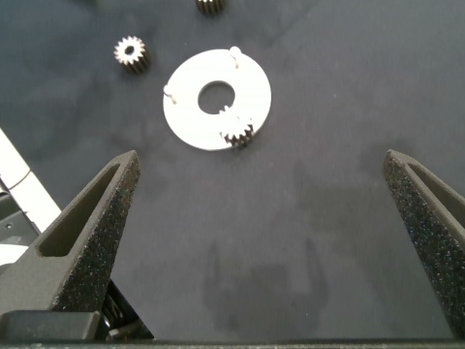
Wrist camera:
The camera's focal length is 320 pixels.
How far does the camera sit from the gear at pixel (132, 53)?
42.1 cm.

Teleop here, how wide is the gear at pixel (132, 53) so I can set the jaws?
4.7 cm.

